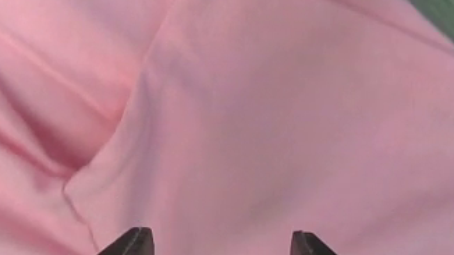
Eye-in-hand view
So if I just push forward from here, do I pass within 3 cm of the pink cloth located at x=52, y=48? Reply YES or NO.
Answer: NO.
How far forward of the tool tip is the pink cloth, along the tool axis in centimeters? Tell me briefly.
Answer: 8.7 cm or so.
